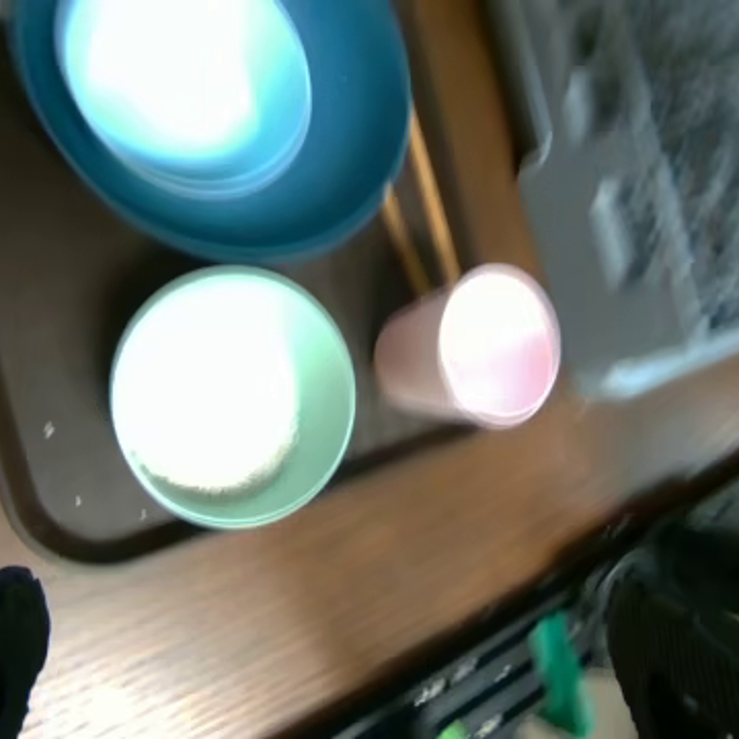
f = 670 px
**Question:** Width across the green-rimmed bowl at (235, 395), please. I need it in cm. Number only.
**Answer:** 12.3

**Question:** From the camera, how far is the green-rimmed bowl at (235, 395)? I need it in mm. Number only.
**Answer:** 348

